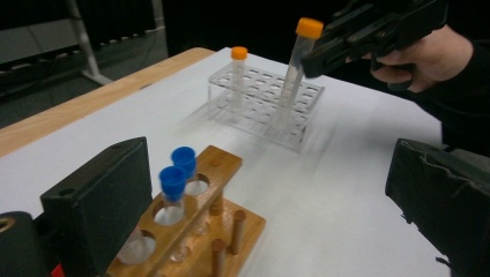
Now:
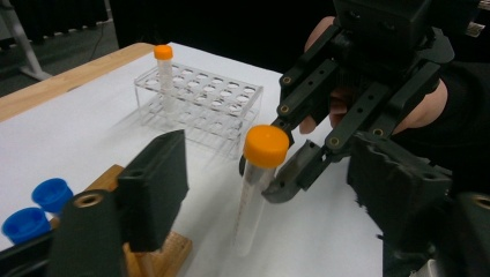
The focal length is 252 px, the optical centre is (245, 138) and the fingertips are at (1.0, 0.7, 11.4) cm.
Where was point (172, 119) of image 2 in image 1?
[238, 114]
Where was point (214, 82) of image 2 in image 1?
[278, 82]
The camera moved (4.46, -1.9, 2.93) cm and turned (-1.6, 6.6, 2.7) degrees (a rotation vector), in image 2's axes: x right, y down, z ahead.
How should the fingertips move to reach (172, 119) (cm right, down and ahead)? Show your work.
In image 1: (238, 114)
Lens distortion: small
Without the rotation = (238, 114) rotated by (1.6, -6.6, -2.7) degrees = (207, 108)
Parallax in x = 207 − 172 = 35 px
Pixels from centre = 207 − 245 = -38 px
Depth = (focal length × move right − pixels from centre × move ahead) / parallax = (252 × 4.46 − (-38) × 2.93) / 35 = (1123.92 − (-111.34)) / 35 = 1235.26 / 35 = 35.3 cm
Right of the camera = (x − centre x) × depth / focal length = (172 − 245) × 35.3 / 252 = -10.2 cm
Down from the camera = (y − centre y) × depth / focal length = (119 − 138) × 35.3 / 252 = -2.7 cm
From the fingertips = (right, down, depth) − fingertips = (-10.2, -2.7, 35.3) − (1.0, 0.7, 11.4) = (-11.2, -3.4, 23.9) cm
Between the fingers? no
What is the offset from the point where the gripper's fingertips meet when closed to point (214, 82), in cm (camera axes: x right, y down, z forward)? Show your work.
In image 1: (278, 82)
Lens distortion: small
Without the rotation = (278, 82) rotated by (1.6, -6.6, -2.7) degrees = (246, 74)
Parallax in x = 246 − 214 = 32 px
Pixels from centre = 246 − 245 = 1 px
Depth = (focal length × move right − pixels from centre × move ahead) / parallax = (252 × 4.46 − 1 × 2.93) / 32 = (1123.92 − 2.93) / 32 = 1120.99 / 32 = 35.0 cm
Right of the camera = (x − centre x) × depth / focal length = (214 − 245) × 35.0 / 252 = -4.3 cm
Down from the camera = (y − centre y) × depth / focal length = (82 − 138) × 35.0 / 252 = -7.8 cm
From the fingertips = (right, down, depth) − fingertips = (-4.3, -7.8, 35.0) − (1.0, 0.7, 11.4) = (-5.3, -8.5, 23.6) cm
Between the fingers? no
